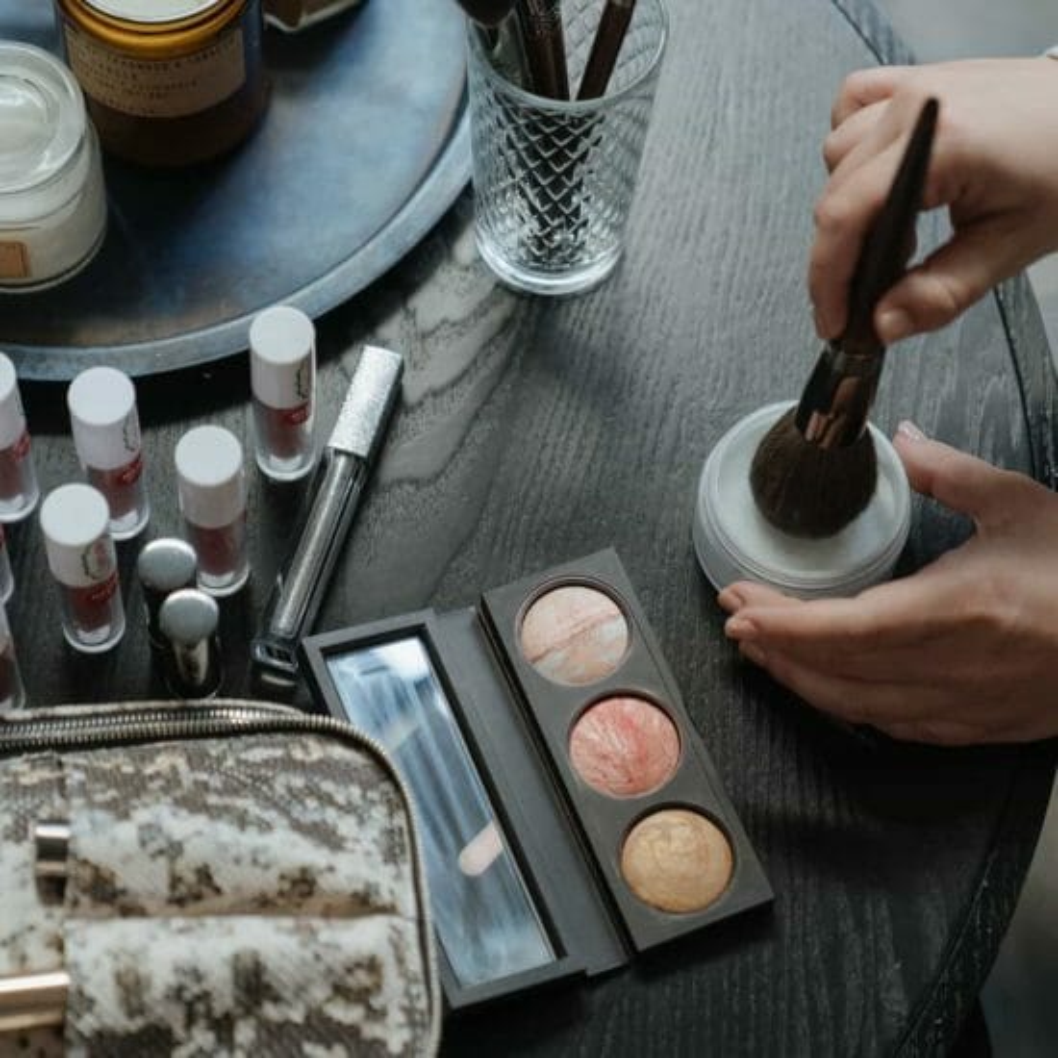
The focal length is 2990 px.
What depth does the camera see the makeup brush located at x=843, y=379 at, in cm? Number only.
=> 97.3
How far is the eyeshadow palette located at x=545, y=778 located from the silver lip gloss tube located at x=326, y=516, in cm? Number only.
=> 12.1
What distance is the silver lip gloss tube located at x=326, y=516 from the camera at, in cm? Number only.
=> 104.1
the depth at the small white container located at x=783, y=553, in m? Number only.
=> 1.035
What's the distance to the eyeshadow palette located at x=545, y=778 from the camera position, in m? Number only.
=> 1.006
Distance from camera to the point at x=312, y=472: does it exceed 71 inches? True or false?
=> false
